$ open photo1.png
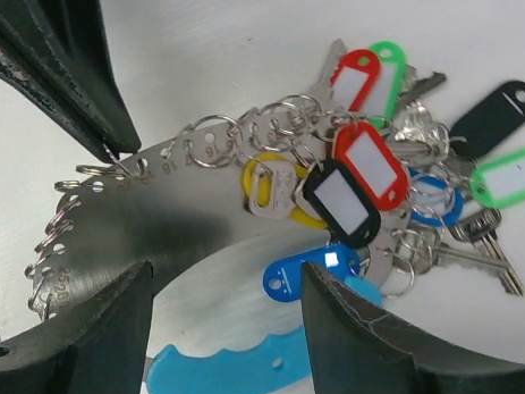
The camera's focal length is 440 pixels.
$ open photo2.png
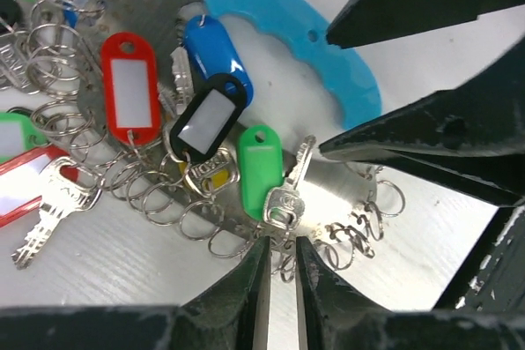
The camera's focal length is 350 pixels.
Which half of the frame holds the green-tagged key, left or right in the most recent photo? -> Left.
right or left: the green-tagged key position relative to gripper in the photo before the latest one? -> Right.
